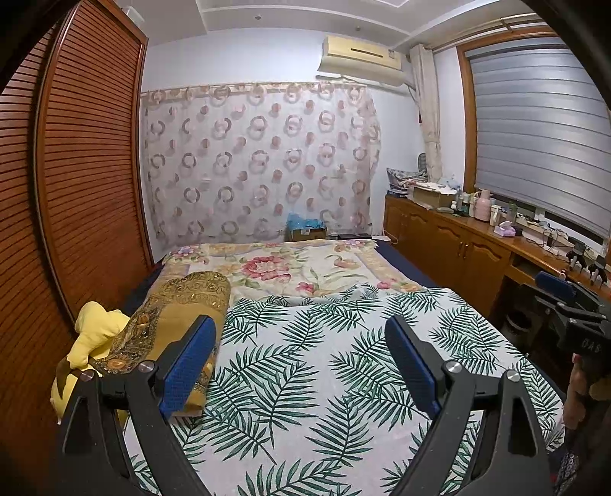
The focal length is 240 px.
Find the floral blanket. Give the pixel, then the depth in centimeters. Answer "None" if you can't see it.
column 290, row 267, 122.0 cm

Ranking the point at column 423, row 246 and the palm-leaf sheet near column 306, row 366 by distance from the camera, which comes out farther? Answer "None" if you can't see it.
point at column 423, row 246

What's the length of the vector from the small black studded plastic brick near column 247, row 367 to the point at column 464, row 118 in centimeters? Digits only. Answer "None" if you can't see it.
None

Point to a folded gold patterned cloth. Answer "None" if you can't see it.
column 176, row 324

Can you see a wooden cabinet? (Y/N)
Y

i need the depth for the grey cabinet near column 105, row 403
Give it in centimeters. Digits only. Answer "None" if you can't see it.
None

